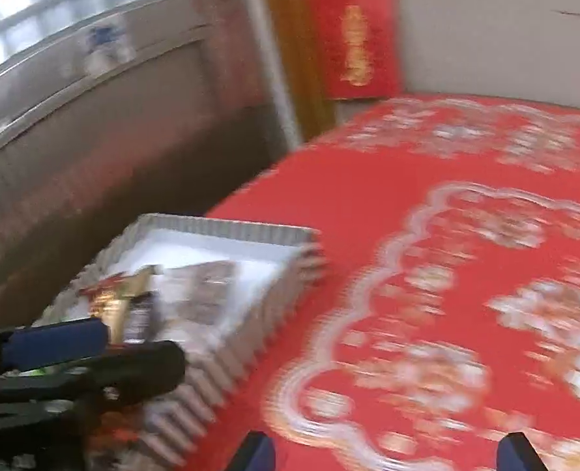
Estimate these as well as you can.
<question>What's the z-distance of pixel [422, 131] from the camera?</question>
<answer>The camera is 48.8 cm from pixel [422, 131].</answer>
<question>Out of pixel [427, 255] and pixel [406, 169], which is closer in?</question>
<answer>That would be pixel [427, 255].</answer>
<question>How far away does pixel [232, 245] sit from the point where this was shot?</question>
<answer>34.2 cm from the camera.</answer>
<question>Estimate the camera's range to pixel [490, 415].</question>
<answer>Estimated at 16.3 cm.</answer>
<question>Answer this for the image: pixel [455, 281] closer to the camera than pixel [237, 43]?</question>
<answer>yes</answer>
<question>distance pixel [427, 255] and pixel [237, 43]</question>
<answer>Close to 58.2 cm.</answer>
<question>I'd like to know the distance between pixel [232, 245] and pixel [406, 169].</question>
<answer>19.5 cm</answer>
